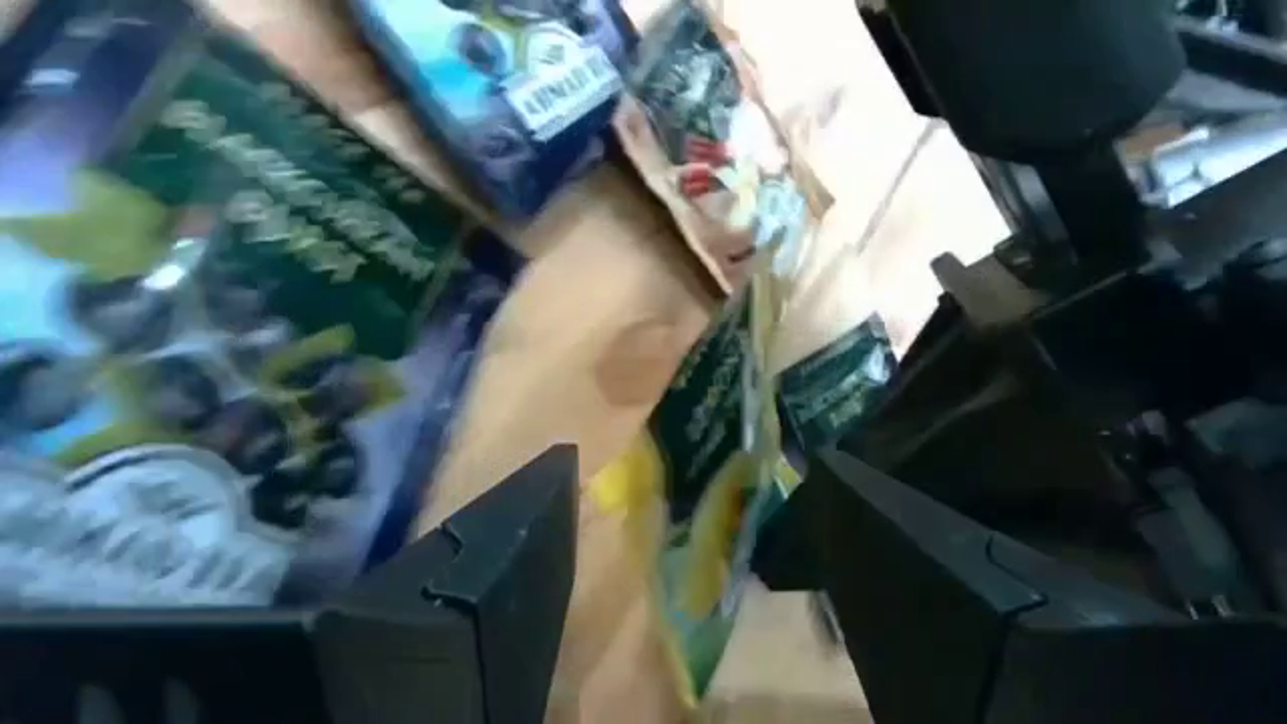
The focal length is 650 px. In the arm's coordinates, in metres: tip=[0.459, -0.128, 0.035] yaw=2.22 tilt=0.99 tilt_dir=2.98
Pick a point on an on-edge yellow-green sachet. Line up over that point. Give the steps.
On-edge yellow-green sachet: pixel (708, 473)
Going straight down, the gripper lands at: (616, 489)
Gap right in the picture ~ 0.018 m
Gap up in the picture ~ 0.004 m
Picture right, in the arm's axes = (cos(yaw), sin(yaw)) = (cos(2.22), sin(2.22)) = (-0.605, 0.797)
Picture up, in the arm's axes = (-sin(yaw), cos(yaw)) = (-0.797, -0.605)
Move = gap right * picture right + gap up * picture up = 0.018 * (-0.605, 0.797) + 0.004 * (-0.797, -0.605) = (-0.014, 0.012) m
Goal = tip + move = (0.459, -0.128) + (-0.014, 0.012) = (0.445, -0.116) m
Length of the move = sqrt((-0.014)**2 + 0.012**2) = 0.018 m
Already lined up (within 0.02 m)? 0.018 < 0.02, so yes
